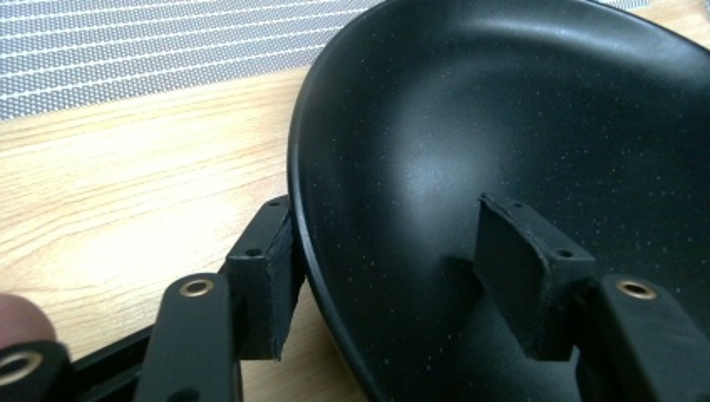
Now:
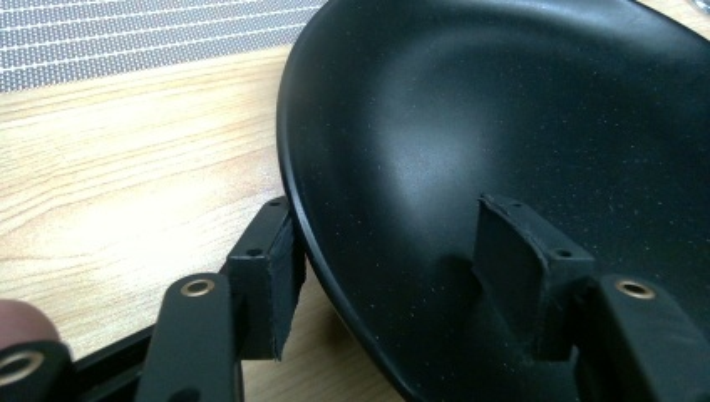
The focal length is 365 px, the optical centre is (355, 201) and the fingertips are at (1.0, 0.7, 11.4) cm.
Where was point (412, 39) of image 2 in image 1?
[427, 65]
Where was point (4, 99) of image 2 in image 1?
[17, 124]
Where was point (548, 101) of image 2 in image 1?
[569, 130]
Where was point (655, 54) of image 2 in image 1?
[679, 80]
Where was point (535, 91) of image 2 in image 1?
[553, 117]
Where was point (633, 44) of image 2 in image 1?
[657, 70]
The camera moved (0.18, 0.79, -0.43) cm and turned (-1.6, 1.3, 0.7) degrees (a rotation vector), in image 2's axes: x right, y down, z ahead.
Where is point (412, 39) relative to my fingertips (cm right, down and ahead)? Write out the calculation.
Same point in image 1: (427, 65)
Lens distortion: small
Corrected for the turn = (427, 65) rotated by (1.6, -1.3, -0.7) degrees = (417, 53)
Disparity in y = 53 - 39 = 14 px
Pixels from centre = 53 - 201 = -148 px
Depth = (focal length · move down - pixels from centre · move ahead) / disparity = (365 · 0.79 - (-148) · (-0.43)) / 14 = (288.35 - 63.64) / 14 = 224.71 / 14 = 16.1 cm
Right of the camera = (x - centre x) · depth / focal length = (412 - 355) · 16.1 / 365 = 2.5 cm
Down from the camera = (y - centre y) · depth / focal length = (39 - 201) · 16.1 / 365 = -7.1 cm
From the fingertips = (right, down, depth) - fingertips = (2.5, -7.1, 16.1) - (1.0, 0.7, 11.4) = (1.5, -7.8, 4.7) cm
Between the fingers? no
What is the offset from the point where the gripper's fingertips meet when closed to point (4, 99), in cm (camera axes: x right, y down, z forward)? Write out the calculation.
Same point in image 1: (17, 124)
Lens distortion: small
Corrected for the turn = (17, 124) rotated by (1.6, -1.3, -0.7) degrees = (-2, 116)
Disparity in y = 116 - 99 = 17 px
Pixels from centre = 116 - 201 = -85 px
Depth = (focal length · move down - pixels from centre · move ahead) / disparity = (365 · 0.79 - (-85) · (-0.43)) / 17 = (288.35 - 36.55) / 17 = 251.8 / 17 = 14.8 cm
Right of the camera ≈ -14.4 cm
Down from the camera ≈ -4.2 cm
From the fingertips = (right, down, depth) - fingertips = (-14.4, -4.2, 14.8) - (1.0, 0.7, 11.4) = (-15.4, -4.9, 3.4) cm
Between the fingers? no
